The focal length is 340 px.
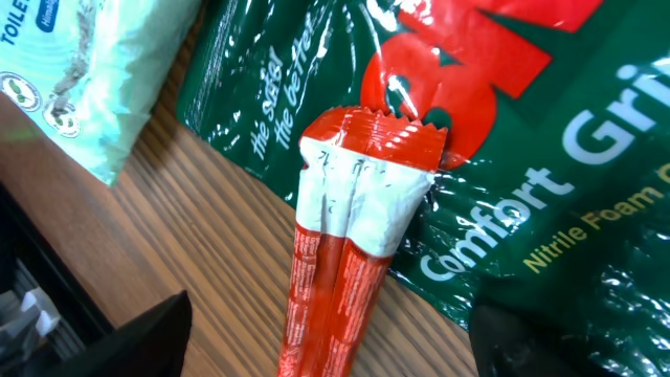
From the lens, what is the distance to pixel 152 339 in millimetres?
74

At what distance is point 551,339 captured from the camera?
80 mm

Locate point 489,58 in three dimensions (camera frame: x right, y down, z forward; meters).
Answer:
(0.031, -0.025, 0.066)

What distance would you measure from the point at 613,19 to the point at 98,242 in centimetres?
24.4

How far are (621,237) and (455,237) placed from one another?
0.102ft

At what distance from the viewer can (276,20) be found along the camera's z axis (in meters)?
0.085

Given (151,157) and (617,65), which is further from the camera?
(151,157)

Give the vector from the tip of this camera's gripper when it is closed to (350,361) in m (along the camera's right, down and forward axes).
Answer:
(0.006, 0.021, 0.013)

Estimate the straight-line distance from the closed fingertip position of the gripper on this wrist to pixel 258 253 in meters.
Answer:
0.051

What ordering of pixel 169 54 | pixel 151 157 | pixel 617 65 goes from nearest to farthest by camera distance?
1. pixel 617 65
2. pixel 169 54
3. pixel 151 157

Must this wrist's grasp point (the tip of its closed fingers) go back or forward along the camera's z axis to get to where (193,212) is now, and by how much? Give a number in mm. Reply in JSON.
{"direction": "forward", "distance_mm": 52}

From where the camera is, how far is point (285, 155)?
0.321ft

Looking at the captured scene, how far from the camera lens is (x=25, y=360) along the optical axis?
243 millimetres

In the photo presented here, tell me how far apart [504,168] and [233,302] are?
12.9 cm

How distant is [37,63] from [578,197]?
0.158 m

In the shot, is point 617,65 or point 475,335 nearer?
point 617,65

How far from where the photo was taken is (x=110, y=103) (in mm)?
112

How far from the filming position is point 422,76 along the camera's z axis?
0.236 feet

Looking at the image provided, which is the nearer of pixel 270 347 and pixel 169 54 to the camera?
pixel 169 54

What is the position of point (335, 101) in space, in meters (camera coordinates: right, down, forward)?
(0.001, -0.021, 0.084)

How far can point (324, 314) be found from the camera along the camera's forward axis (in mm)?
106

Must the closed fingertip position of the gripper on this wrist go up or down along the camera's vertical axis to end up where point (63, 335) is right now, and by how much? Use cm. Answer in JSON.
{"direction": "down", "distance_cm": 6.6}

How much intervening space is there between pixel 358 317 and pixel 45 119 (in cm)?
13.1

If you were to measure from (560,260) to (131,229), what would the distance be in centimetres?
18.7

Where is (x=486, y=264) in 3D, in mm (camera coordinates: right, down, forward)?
(37, 18, 80)

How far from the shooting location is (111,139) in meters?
0.124

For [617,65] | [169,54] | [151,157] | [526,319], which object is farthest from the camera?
[151,157]
